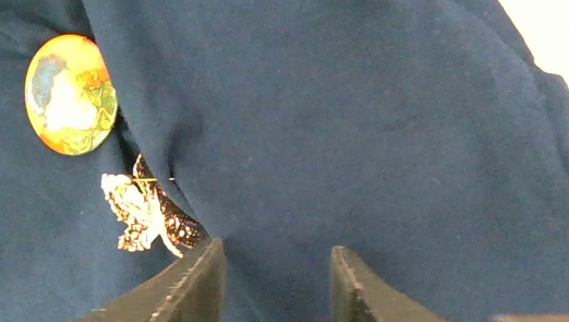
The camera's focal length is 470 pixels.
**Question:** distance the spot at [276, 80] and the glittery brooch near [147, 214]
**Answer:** 2.6 in.

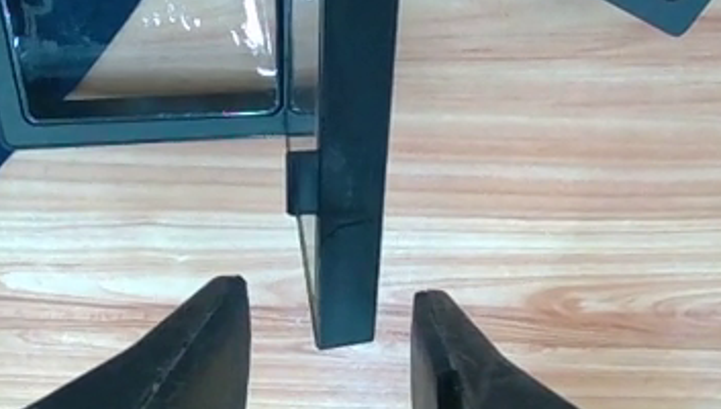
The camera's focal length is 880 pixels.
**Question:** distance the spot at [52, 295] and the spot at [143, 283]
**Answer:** 1.0 in.

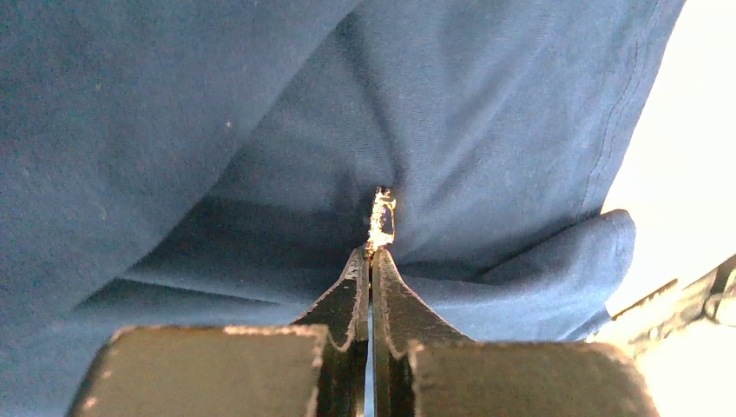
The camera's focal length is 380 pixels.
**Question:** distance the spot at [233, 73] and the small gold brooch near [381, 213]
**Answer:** 2.9 in.

